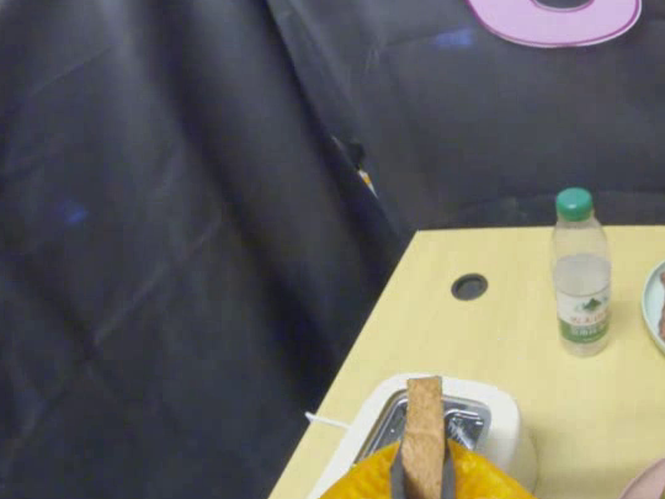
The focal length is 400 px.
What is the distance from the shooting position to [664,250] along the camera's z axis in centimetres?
45.5

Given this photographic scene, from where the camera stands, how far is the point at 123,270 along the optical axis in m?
0.555

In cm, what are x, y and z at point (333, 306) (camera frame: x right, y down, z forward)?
(-0.1, 13.1, 81.8)

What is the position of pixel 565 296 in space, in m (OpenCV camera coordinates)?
(0.233, 0.052, 0.356)

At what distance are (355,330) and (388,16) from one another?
2.340 feet

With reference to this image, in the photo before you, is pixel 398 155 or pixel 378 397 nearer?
pixel 378 397

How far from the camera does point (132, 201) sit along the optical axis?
557 mm

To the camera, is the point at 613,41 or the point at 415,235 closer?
the point at 613,41

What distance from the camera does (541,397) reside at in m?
0.398

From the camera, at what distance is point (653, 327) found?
35.5cm

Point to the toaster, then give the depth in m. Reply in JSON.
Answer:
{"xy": [493, 425], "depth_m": 0.236}

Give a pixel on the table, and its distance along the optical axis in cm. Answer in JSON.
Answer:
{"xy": [616, 407], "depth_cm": 33.2}

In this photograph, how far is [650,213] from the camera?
57.7 centimetres

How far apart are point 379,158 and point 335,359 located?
0.483 meters

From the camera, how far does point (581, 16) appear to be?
43.2 cm

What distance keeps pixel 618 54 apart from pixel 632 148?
0.639ft

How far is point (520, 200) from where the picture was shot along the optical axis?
721mm

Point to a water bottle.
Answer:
(581, 277)

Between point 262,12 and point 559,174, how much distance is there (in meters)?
0.662

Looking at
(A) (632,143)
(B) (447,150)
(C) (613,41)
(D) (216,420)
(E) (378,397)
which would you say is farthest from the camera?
(B) (447,150)
